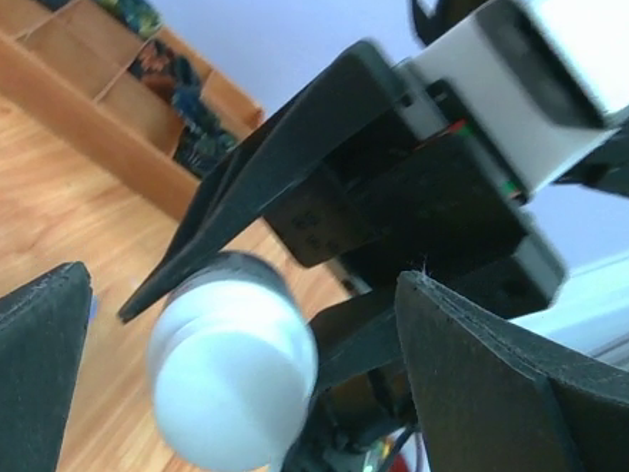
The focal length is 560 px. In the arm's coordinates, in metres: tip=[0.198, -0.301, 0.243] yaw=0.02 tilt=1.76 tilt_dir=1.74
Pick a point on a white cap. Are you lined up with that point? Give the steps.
White cap: pixel (231, 350)
Spot straight below the gripper: (221, 295)
Offset right in the picture ≈ 0.003 m
Offset up in the picture ≈ -0.020 m
Picture right, in the arm's axes = (cos(yaw), sin(yaw)) = (cos(0.02), sin(0.02)) = (1.000, 0.020)
Picture up, in the arm's axes = (-sin(yaw), cos(yaw)) = (-0.020, 1.000)
Move = offset right × picture right + offset up × picture up = 0.003 × (1.000, 0.020) + (-0.020) × (-0.020, 1.000) = (0.003, -0.020) m
Goal = tip + move = (0.198, -0.301) + (0.003, -0.020) = (0.201, -0.321) m
Length of the move = √(0.003² + (-0.020)²) = 0.02022 m
Lined up (within 0.02 m)? 0.02022 ≥ 0.02, so no
